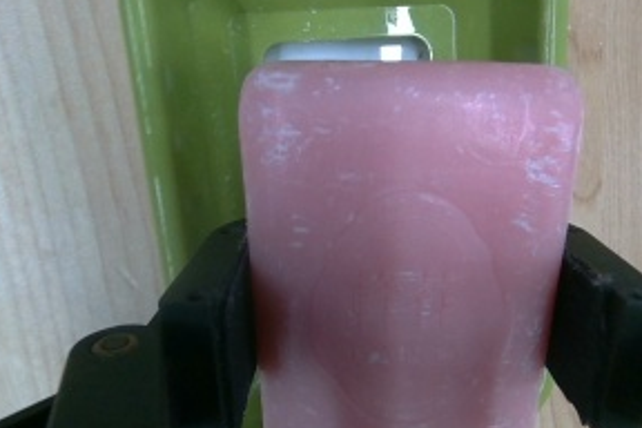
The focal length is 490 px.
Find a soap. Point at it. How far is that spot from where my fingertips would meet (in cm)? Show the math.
Where the fingertips would meet: at (405, 266), depth ~ 11.2 cm
Soap: at (409, 157), depth ~ 6.4 cm
Forward = object depth - fingertip depth = 6.4 - 11.2 = -4.8 cm
Right of the fingertips ~ -0.3 cm
Down from the fingertips ~ -1.7 cm
Total distance = sqrt(forward**2 + right**2 + down**2) = sqrt((-4.8)**2 + (-0.3)**2 + (-1.7)**2) = 5.1 cm
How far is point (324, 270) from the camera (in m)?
0.070
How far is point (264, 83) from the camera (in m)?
0.064
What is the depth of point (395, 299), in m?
0.071
